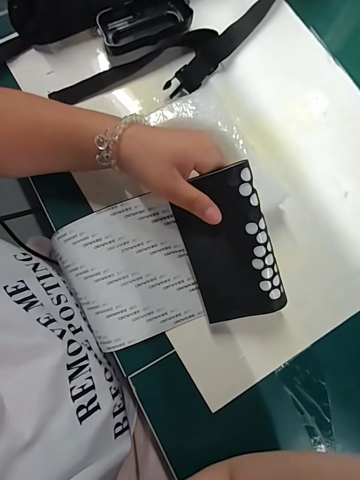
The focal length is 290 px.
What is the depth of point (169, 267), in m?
0.265
